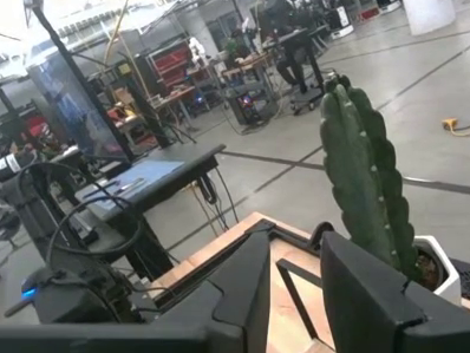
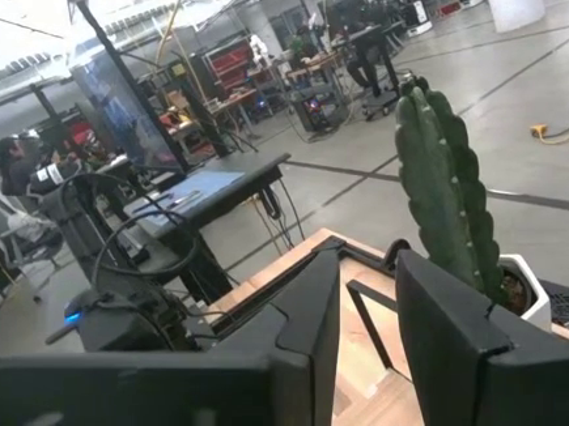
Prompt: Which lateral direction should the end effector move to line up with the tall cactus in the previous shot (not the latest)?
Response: Right.

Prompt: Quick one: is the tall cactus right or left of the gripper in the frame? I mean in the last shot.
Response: Right.

